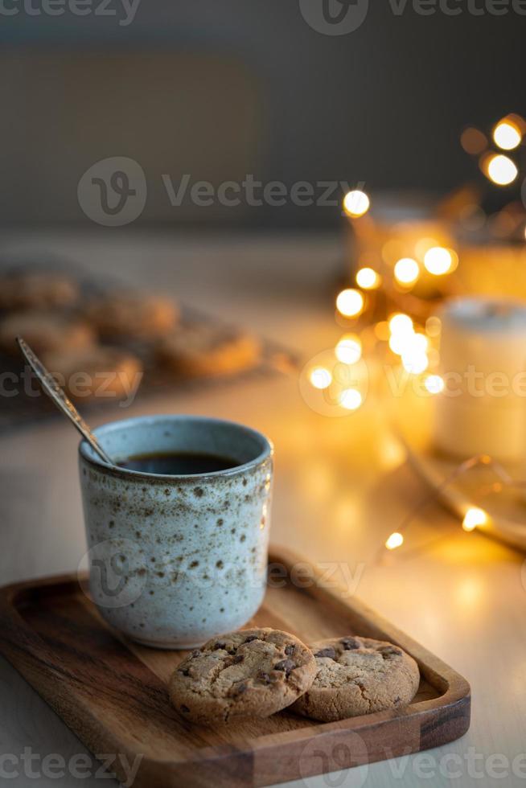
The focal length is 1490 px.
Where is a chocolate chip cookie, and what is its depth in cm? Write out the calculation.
Pixel: (242, 676)
Edges: (170, 695), (313, 657)
Size in the image = √((313 - 170)² + (695 - 657)²) = 148 px
Real size ≈ 5.7 cm
Distance from the camera = focal length × real size / size in the image = 1490 × 5.7 / 148 = 57.4 cm
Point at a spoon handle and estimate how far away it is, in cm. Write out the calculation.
Pixel: (61, 398)
Edges: (16, 338), (109, 464)
Size in the image = √((109 - 16)² + (464 - 338)²) = 157 px
Real size ≈ 6.6 cm
Distance from the camera = focal length × real size / size in the image = 1490 × 6.6 / 157 = 62.6 cm
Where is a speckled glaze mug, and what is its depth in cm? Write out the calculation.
Pixel: (177, 530)
Edges: (174, 647), (180, 416)
Size in the image = √((180 - 174)² + (647 - 416)²) = 231 px
Real size ≈ 9.6 cm
Distance from the camera = focal length × real size / size in the image = 1490 × 9.6 / 231 = 61.9 cm
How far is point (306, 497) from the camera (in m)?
0.808
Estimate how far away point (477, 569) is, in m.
0.725
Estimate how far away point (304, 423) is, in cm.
91.7
